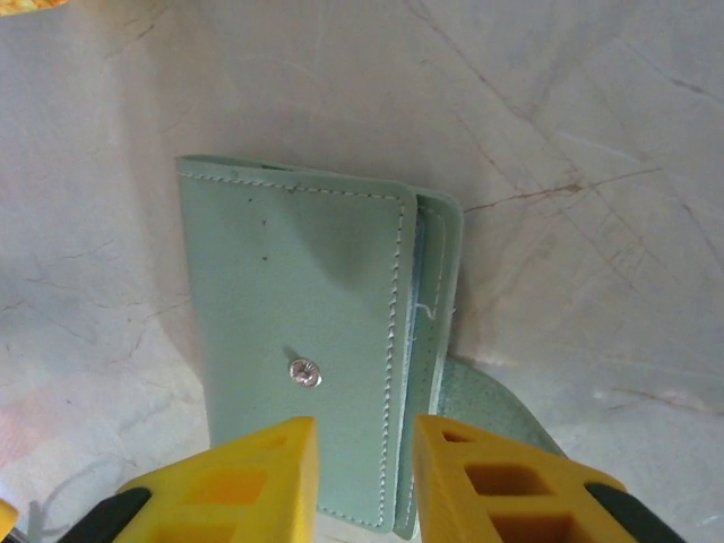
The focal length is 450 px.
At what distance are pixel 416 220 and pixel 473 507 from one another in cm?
5.5

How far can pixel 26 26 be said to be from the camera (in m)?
0.157

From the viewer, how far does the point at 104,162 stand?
15.9 cm

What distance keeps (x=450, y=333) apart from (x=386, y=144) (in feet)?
0.159

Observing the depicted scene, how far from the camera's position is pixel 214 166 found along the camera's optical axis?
0.355ft

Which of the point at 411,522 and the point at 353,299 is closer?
the point at 353,299

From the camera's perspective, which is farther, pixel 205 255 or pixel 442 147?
pixel 205 255

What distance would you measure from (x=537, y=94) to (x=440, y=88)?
0.065 ft

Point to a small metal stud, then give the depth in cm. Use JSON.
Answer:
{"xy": [303, 371], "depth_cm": 11.8}

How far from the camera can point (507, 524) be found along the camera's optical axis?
5.9cm

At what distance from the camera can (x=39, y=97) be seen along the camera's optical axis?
6.58 inches

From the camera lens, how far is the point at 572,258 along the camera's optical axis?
9.1cm

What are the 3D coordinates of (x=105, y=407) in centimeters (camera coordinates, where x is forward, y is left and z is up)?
(22.1, 12.6, -6.8)

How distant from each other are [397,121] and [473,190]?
0.023 meters

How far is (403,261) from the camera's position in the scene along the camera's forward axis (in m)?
0.096

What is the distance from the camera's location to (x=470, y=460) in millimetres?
71

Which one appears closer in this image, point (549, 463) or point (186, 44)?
point (549, 463)

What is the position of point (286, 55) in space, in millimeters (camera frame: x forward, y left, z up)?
(109, 17, 54)
